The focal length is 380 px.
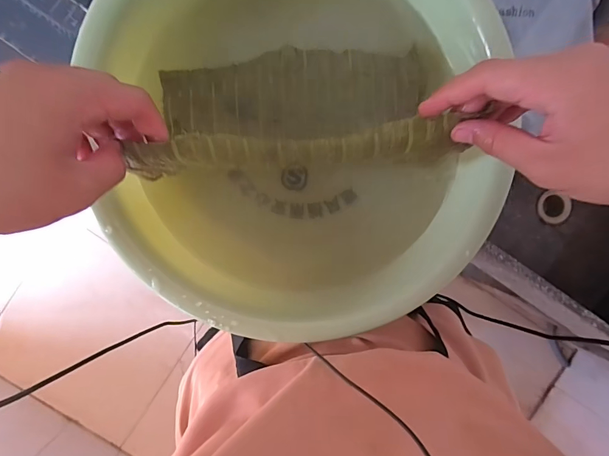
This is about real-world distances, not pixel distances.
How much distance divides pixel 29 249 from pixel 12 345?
0.348m

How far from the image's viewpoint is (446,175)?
354 millimetres

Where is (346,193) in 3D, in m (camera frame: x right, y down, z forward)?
(0.044, -0.036, 0.394)

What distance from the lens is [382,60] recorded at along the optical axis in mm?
345

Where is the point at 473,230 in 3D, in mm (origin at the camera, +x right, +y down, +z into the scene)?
(138, 2, 308)

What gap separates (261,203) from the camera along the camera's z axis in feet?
1.281

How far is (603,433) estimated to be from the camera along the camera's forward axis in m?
1.242

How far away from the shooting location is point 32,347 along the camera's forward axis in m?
1.373

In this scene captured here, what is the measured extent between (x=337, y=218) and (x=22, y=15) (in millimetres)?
394

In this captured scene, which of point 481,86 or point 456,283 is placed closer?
point 481,86

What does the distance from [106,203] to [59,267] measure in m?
1.342

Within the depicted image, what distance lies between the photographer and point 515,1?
38.5cm

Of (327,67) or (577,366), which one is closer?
(327,67)

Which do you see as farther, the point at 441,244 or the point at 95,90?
the point at 441,244

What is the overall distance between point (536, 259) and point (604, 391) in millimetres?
733

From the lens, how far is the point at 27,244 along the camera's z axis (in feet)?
4.214

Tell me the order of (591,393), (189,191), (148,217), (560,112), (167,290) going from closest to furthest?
(560,112)
(167,290)
(148,217)
(189,191)
(591,393)

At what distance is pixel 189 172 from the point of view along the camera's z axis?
36.9 cm

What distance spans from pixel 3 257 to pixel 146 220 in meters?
1.242

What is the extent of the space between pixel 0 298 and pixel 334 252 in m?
1.364

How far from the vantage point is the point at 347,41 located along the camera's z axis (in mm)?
380

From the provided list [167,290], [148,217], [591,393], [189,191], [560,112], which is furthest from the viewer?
[591,393]

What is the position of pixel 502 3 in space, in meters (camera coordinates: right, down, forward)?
(0.204, -0.232, 0.385)
